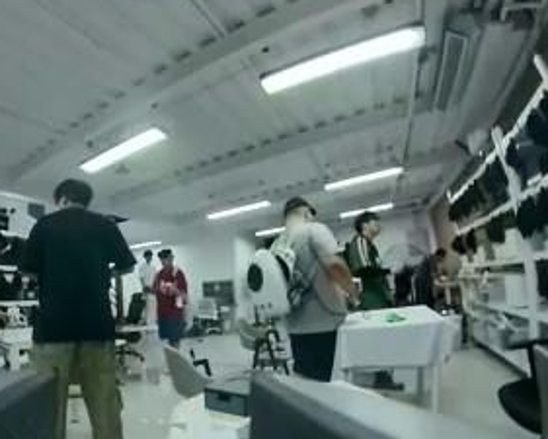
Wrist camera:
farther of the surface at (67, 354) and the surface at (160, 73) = the surface at (160, 73)
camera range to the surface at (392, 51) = 6.8 feet
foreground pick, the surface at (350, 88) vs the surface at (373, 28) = the surface at (373, 28)
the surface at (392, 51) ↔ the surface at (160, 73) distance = 5.9 feet
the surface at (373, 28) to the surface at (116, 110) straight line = 7.7 feet
